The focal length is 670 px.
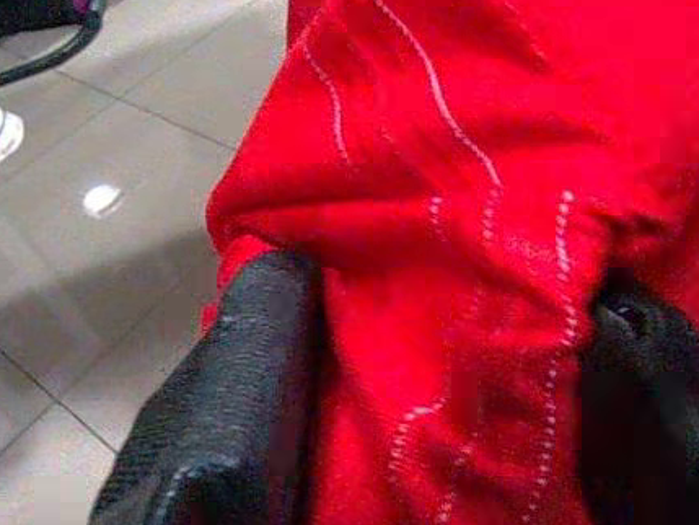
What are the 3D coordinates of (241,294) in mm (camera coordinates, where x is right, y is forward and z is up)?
(-13, 80, -4)

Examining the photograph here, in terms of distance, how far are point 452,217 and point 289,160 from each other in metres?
0.030

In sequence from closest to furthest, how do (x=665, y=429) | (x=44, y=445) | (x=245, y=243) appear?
(x=665, y=429) → (x=245, y=243) → (x=44, y=445)

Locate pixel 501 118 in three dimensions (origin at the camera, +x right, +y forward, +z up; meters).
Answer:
(0.017, 0.072, 0.016)

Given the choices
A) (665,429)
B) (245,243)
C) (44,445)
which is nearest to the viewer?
(665,429)

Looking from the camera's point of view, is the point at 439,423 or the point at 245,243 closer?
the point at 439,423

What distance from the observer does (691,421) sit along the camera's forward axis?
0.060 meters

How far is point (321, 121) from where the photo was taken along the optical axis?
9.0 centimetres

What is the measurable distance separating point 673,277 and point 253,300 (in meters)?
0.060

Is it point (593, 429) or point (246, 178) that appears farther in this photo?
point (246, 178)

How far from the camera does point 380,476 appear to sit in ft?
0.240

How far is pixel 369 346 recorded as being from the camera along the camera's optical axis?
0.078m

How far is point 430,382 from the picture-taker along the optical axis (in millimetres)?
74

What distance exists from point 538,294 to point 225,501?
0.035 metres

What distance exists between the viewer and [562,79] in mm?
71

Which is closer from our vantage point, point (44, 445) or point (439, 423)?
point (439, 423)

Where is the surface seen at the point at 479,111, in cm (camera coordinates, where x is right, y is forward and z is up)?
(1.5, 7.4, 1.7)

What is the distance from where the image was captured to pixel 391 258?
79 millimetres

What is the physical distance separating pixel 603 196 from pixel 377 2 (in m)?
0.038

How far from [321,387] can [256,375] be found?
18mm

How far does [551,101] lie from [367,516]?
0.162ft

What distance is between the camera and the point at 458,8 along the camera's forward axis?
3.05 inches

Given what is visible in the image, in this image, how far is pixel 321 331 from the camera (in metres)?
0.084
